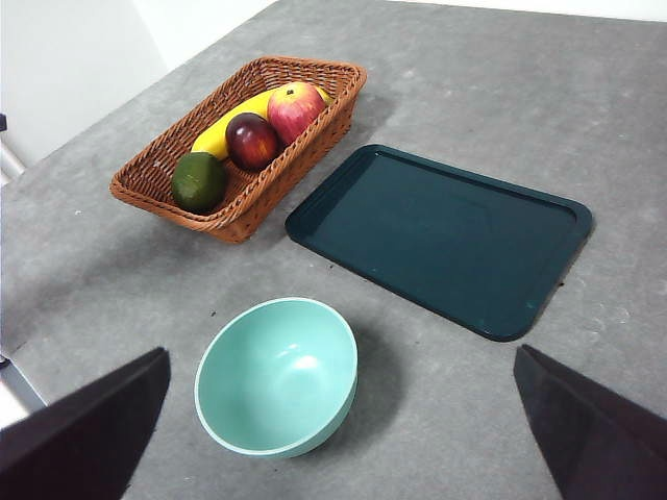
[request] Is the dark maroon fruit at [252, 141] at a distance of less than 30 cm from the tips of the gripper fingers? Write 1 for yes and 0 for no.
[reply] 0
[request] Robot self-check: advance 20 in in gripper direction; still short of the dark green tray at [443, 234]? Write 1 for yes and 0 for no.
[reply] 0
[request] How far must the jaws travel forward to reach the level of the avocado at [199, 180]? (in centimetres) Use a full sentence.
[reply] To be level with the avocado at [199, 180], the gripper must still advance 40 cm.
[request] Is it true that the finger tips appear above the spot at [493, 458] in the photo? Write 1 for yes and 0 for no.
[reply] 1.
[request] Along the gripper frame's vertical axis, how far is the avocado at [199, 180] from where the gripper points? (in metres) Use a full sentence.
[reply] The gripper's vertical error to the avocado at [199, 180], expressed in its own frame, is 0.04 m down.
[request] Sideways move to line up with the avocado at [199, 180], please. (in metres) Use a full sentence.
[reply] Measured sideways from the fingers, the position of the avocado at [199, 180] is 0.15 m to the left.
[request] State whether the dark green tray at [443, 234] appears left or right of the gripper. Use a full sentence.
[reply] To center on the dark green tray at [443, 234], the arm must translate right.
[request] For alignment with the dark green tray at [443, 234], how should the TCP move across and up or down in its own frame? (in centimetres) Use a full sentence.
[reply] To line the gripper up with the dark green tray at [443, 234] in its own frame, it should move 10 cm to the right and 8 cm down.
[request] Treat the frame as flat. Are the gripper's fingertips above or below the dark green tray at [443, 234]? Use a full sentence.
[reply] The gripper's fingertips appear below the dark green tray at [443, 234] in the frame.
